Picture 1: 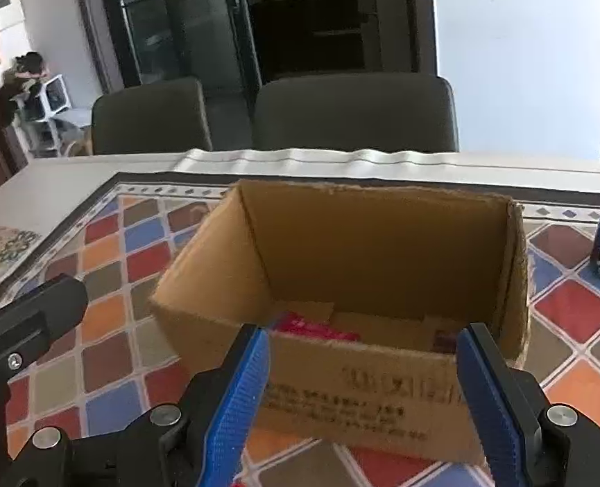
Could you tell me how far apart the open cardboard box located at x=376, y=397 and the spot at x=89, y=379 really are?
About 336 millimetres.
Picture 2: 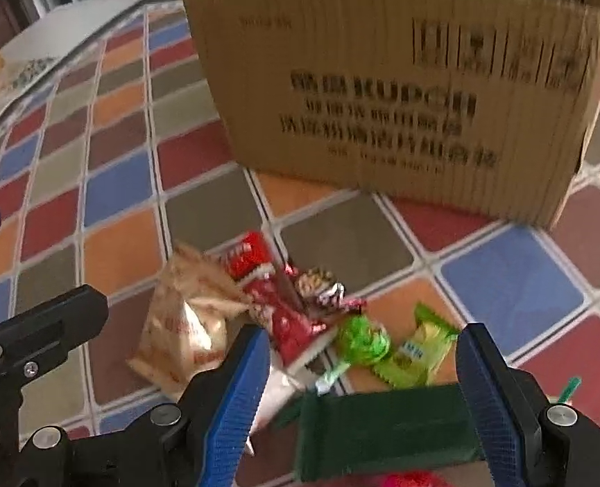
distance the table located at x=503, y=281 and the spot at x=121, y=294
About 244 millimetres.
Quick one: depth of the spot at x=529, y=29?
About 141 millimetres.
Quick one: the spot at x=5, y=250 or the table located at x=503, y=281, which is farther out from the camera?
The spot at x=5, y=250.
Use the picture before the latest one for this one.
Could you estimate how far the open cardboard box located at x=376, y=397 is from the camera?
About 232 millimetres.
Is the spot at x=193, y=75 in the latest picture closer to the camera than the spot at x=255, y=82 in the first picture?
Yes.
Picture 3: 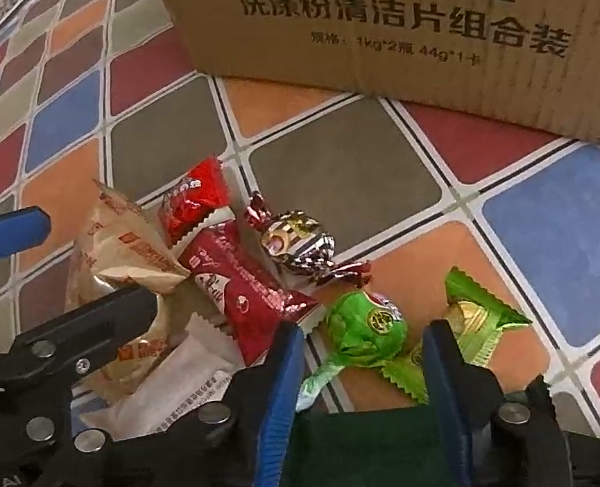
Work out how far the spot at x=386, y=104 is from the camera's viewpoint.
About 186 millimetres.
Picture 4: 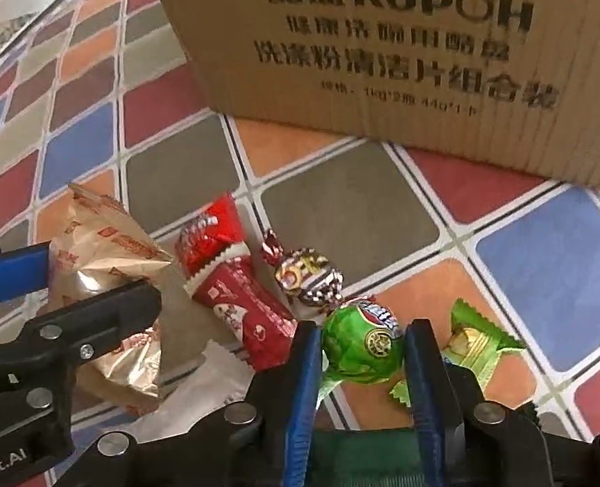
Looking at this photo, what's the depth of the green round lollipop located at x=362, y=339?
About 112 millimetres.
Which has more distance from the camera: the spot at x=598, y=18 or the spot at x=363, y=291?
The spot at x=363, y=291.
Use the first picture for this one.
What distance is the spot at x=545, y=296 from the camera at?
About 378 millimetres.
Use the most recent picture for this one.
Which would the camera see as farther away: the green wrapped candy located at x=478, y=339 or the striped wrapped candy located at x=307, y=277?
The striped wrapped candy.
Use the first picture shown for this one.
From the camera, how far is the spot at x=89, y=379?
About 413 millimetres.
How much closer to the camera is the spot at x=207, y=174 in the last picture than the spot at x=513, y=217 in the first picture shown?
41 millimetres.
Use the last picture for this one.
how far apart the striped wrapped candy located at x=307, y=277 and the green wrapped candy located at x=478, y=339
About 67 millimetres.
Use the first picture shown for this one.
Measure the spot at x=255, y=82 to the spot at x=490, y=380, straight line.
About 1698 millimetres.
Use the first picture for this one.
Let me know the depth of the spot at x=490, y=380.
About 85 millimetres.
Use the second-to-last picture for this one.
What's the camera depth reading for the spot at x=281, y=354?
About 101 millimetres.
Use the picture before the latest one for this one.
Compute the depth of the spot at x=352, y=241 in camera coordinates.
About 161 millimetres.
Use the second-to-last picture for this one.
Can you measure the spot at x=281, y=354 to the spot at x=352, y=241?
About 70 millimetres.
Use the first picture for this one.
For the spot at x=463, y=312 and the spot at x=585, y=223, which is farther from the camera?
The spot at x=585, y=223.
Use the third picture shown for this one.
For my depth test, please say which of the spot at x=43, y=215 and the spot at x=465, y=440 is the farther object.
The spot at x=43, y=215.
